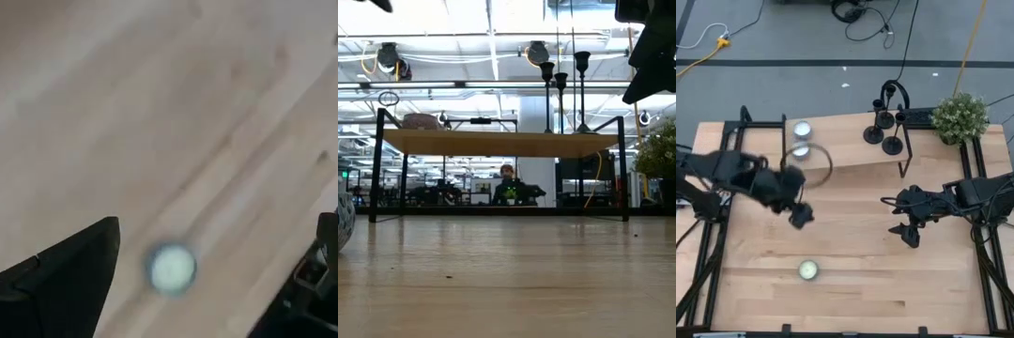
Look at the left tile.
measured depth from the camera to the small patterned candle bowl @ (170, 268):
354 mm
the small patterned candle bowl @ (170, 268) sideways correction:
left 32 mm
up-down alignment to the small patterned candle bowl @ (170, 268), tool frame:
down 171 mm
